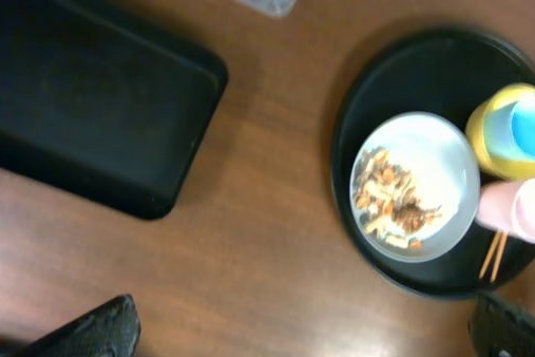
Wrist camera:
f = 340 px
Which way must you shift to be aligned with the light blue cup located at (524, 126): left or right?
right
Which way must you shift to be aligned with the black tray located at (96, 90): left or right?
left
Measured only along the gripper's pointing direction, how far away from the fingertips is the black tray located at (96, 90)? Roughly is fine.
about 30 cm
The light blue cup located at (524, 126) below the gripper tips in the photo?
no
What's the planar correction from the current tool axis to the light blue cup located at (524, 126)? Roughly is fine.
26 cm to the right, 4 cm down
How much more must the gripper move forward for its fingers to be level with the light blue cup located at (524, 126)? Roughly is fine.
about 34 cm
